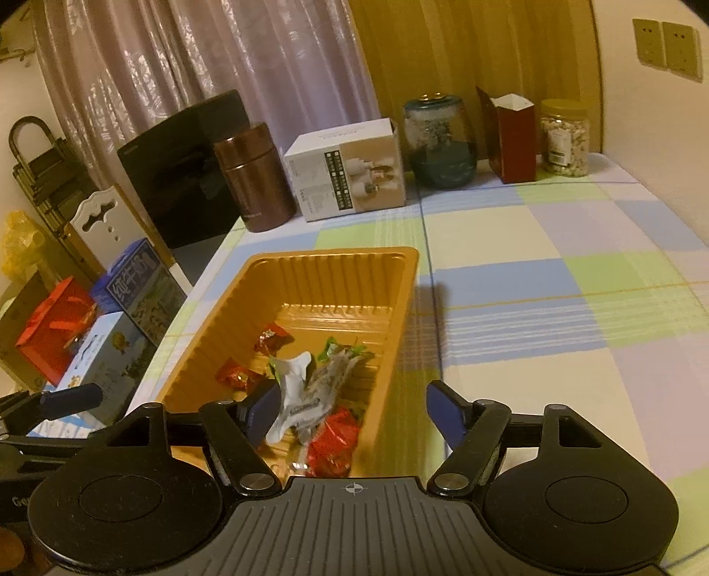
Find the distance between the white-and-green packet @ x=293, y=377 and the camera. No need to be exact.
31 cm.
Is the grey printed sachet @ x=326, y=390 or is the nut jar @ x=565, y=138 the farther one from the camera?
The nut jar.
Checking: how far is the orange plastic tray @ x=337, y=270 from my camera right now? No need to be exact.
38 cm.
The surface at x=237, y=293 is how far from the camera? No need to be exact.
37 cm.
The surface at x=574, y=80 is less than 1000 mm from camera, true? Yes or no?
Yes.
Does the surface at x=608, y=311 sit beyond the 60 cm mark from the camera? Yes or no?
No.
